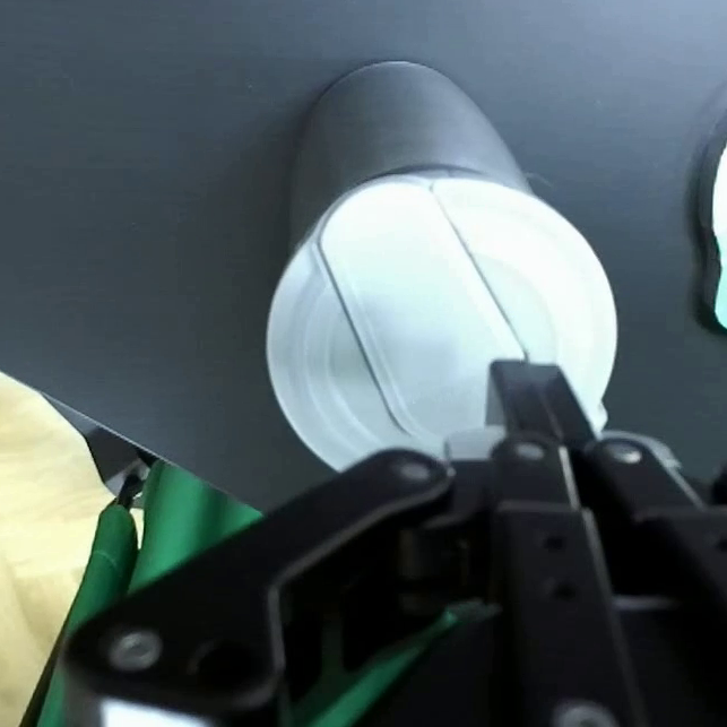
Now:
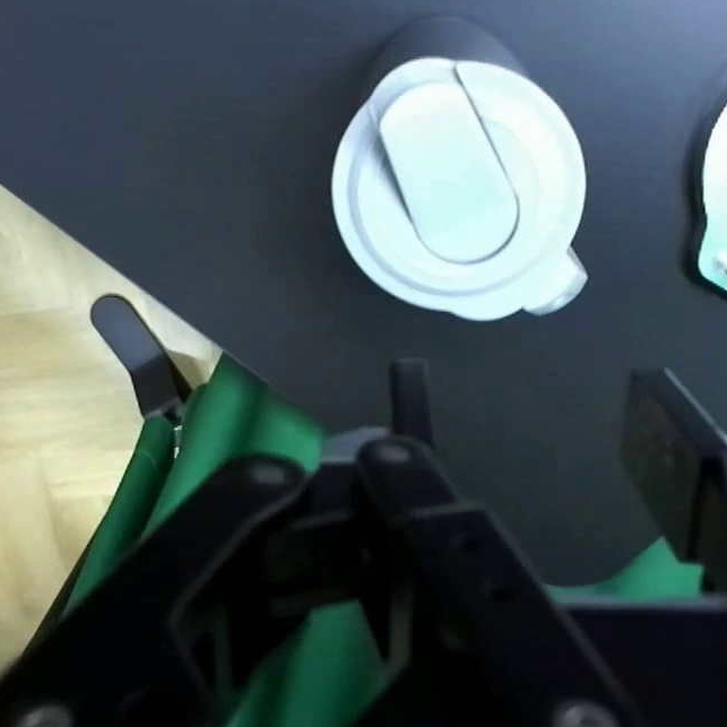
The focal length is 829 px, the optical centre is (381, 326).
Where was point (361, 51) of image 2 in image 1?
[291, 106]
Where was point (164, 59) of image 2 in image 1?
[54, 141]
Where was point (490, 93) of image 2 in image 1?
[481, 219]
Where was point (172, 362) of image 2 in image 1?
hidden
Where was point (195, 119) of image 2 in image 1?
[101, 207]
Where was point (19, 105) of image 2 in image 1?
out of view
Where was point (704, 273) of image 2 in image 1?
[724, 322]
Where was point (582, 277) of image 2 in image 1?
hidden
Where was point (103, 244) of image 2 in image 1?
[10, 363]
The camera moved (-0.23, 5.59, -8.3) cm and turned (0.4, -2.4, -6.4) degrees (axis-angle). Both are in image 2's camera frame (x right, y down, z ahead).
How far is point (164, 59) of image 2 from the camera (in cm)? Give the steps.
In image 1: (54, 141)
Lens distortion: small
Corrected for the turn = (54, 141) rotated by (-0.4, 2.4, 6.4) degrees = (116, 117)
Disparity in y = 117 - 59 = 58 px
Pixels from centre = 117 - 326 = -209 px
Depth = (focal length * move down - pixels from centre * move ahead) / disparity = (829 * 5.59 - (-209) * (-8.3)) / 58 = (4634.11 - 1734.7) / 58 = 2899.41 / 58 = 50.0 cm
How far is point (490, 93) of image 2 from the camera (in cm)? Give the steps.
In image 1: (481, 219)
Lens distortion: small
Corrected for the turn = (481, 219) rotated by (-0.4, 2.4, 6.4) degrees = (527, 238)
Disparity in y = 238 - 93 = 145 px
Pixels from centre = 238 - 326 = -88 px
Depth = (focal length * move down - pixels from centre * move ahead) / disparity = (829 * 5.59 - (-88) * (-8.3)) / 145 = (4634.11 - 730.4) / 145 = 3903.71 / 145 = 26.9 cm
